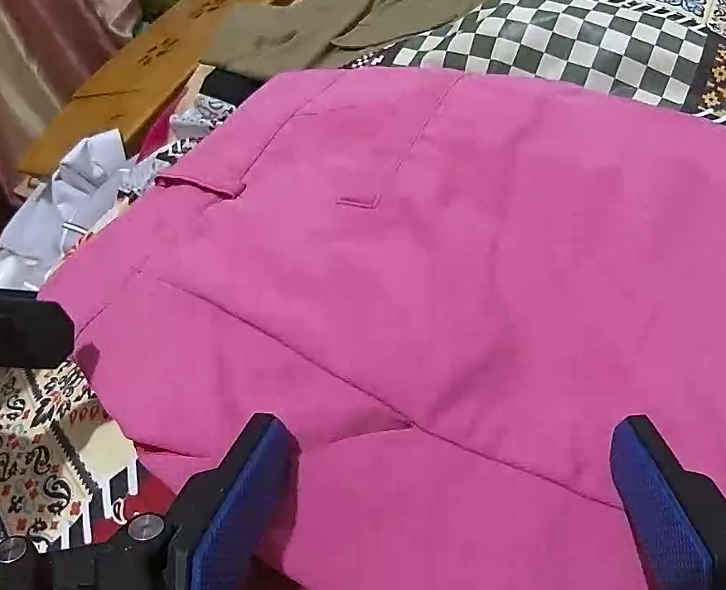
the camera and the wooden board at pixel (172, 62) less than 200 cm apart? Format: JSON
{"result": true}
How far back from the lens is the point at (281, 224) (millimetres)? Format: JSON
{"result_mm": 166}
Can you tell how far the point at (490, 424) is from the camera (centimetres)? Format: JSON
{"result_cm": 11.4}
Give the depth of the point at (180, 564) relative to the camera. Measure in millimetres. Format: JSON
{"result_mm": 70}
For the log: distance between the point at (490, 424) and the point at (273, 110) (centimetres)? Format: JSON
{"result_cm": 17.4}
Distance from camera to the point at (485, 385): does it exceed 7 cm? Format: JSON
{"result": true}
